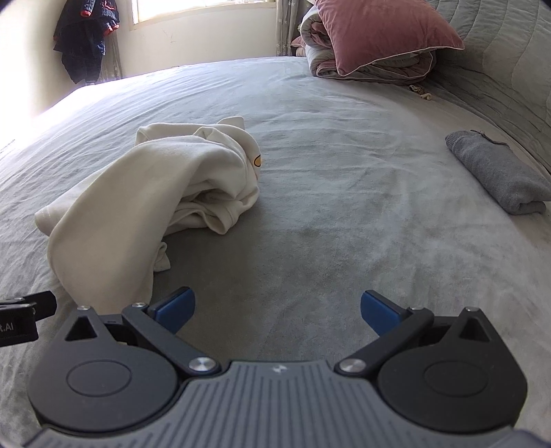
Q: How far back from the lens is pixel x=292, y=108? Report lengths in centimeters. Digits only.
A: 49.8
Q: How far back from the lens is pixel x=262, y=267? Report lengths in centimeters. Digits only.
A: 20.8
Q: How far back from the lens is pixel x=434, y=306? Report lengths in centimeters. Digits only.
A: 17.2
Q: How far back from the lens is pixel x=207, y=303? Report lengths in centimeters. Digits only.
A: 18.3
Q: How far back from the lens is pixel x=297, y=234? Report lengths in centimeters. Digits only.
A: 23.3
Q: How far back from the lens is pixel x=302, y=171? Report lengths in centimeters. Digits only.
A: 31.7
